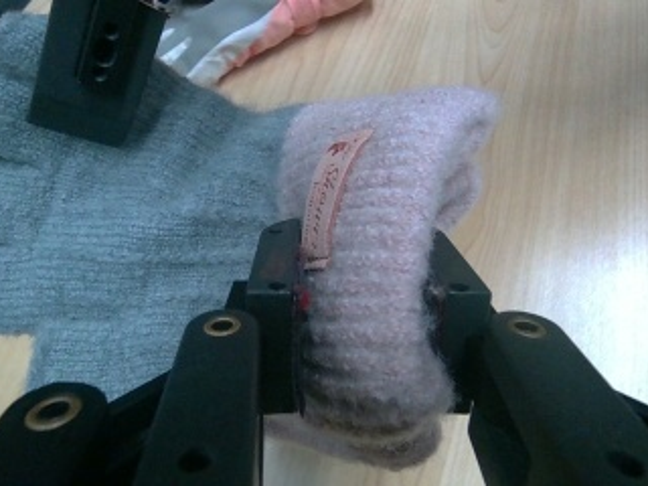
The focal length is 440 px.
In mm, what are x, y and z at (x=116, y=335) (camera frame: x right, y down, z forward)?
(-56, 25, 116)

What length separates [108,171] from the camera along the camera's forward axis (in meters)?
0.130

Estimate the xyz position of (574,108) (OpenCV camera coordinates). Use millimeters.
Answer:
(141, -76, 252)

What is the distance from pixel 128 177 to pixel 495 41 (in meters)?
0.256

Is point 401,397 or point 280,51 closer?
point 401,397

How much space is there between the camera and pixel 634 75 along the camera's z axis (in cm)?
25.3

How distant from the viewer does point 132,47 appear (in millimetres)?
128

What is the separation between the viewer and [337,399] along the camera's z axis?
0.083 metres

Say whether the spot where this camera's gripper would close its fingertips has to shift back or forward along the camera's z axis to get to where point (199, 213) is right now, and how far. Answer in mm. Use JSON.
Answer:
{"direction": "forward", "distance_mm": 19}

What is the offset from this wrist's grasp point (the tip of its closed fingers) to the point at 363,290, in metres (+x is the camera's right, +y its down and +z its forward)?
(0.002, 0.003, -0.027)

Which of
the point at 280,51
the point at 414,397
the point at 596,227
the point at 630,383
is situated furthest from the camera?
the point at 280,51

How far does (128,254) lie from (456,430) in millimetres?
153

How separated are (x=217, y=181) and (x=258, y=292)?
2.85 inches

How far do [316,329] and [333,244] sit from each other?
0.018 meters

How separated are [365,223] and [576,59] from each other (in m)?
0.251

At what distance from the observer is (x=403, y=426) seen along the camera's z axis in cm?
7.9

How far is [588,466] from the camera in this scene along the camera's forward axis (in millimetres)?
47

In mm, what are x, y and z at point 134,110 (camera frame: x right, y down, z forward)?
(-55, -38, 124)

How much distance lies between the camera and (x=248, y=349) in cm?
6.3

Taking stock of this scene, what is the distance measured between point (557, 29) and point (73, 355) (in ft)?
1.042

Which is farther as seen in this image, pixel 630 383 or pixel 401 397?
pixel 630 383

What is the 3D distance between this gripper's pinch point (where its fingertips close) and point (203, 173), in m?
0.060

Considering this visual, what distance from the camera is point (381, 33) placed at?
31.4 centimetres

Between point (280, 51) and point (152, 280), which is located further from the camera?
point (280, 51)

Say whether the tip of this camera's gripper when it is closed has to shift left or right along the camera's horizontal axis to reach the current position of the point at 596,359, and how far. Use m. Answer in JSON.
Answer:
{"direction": "right", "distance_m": 0.111}

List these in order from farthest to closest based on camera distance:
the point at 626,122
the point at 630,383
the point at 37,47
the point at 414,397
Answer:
the point at 626,122 → the point at 630,383 → the point at 37,47 → the point at 414,397

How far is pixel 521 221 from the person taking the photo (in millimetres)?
229
